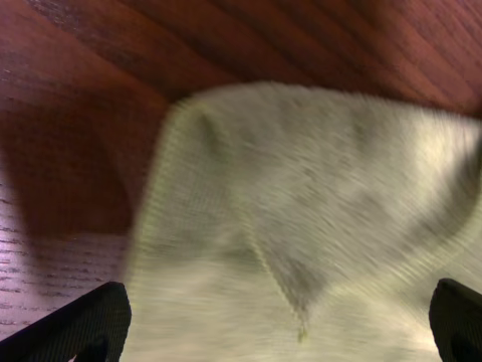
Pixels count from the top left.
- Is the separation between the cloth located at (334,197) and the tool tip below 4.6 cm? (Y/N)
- N
